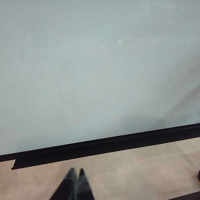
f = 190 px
From where the picture was taken, the whiteboard located at (82, 75) is about 30.2 cm away.
